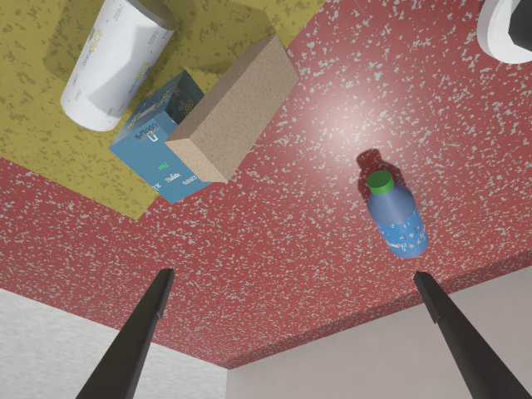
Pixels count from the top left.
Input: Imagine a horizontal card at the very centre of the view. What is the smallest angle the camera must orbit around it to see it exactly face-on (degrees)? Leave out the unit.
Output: 42
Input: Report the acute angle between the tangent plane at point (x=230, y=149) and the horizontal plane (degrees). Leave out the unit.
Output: 55
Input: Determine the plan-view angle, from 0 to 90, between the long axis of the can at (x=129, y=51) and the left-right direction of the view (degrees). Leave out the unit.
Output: 48
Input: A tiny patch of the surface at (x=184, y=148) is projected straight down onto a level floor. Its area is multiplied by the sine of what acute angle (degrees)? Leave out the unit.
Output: 55
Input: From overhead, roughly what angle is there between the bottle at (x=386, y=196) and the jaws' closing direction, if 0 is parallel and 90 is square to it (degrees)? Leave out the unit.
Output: 58
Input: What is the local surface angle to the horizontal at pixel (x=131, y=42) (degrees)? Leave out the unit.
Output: 13
